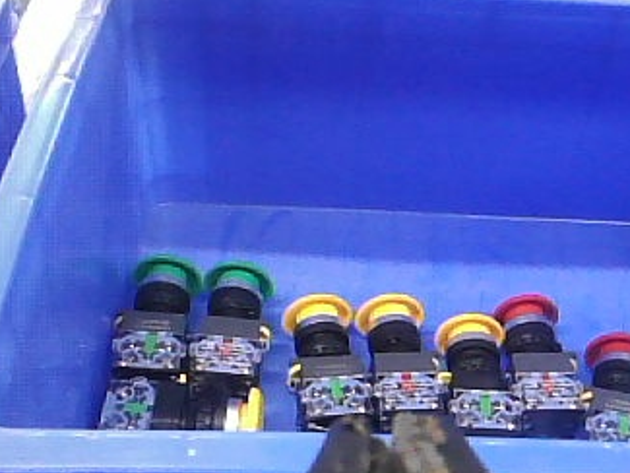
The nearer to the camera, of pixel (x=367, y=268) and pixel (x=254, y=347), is pixel (x=254, y=347).
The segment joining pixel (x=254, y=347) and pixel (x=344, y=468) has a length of 39.2 centimeters.
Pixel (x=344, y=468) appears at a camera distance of 10.1 centimeters.
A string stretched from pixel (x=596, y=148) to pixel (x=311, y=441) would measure 35.8 centimeters.
